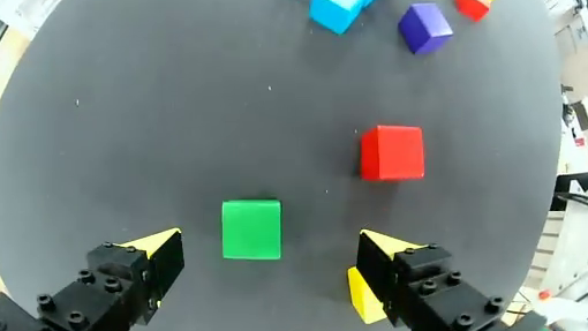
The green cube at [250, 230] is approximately 3 cm in width.
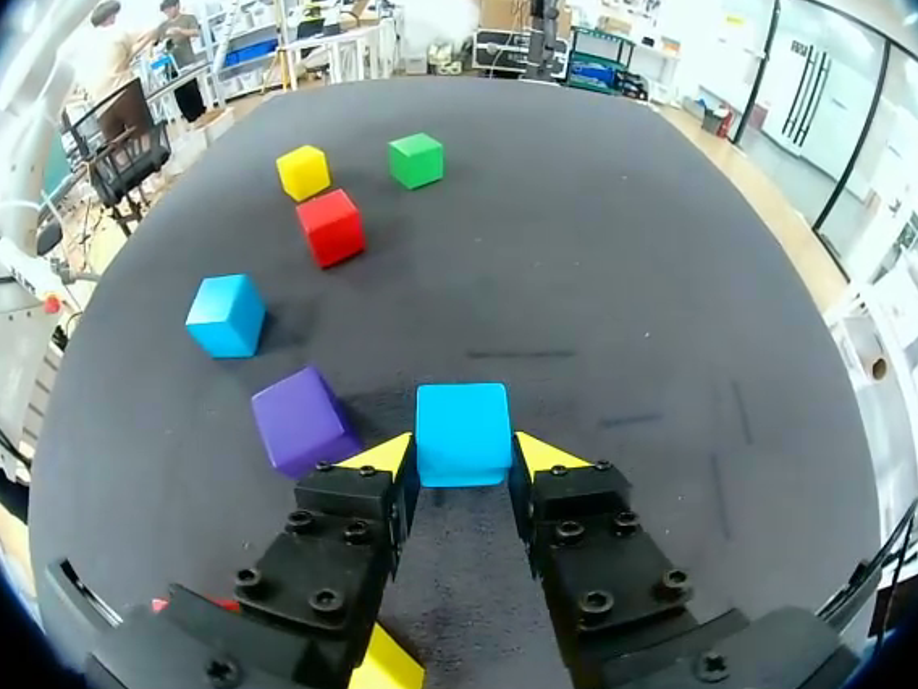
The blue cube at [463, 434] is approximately 3 cm in width.
